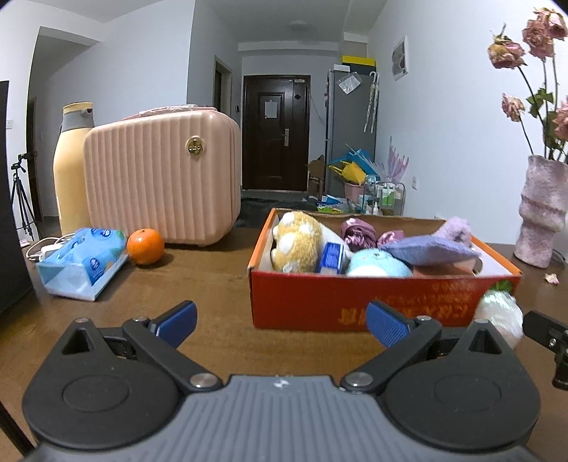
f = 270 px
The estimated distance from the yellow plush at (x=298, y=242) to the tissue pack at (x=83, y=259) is 28.0 cm.
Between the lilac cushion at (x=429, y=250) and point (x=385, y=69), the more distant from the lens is point (x=385, y=69).
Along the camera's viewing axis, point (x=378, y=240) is 42.7 cm out.
